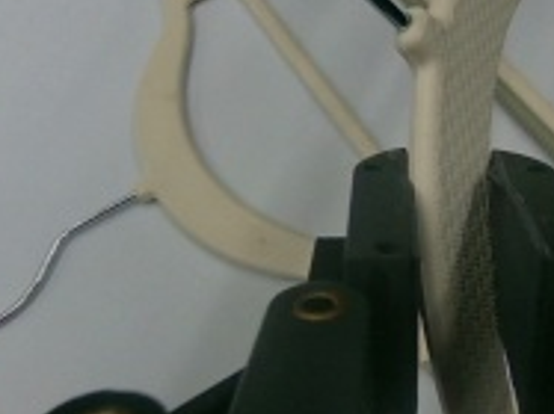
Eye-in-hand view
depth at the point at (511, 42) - 8.9 inches.
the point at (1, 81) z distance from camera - 10.7 inches.
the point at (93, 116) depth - 9.9 inches.
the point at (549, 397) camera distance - 3.1 inches.
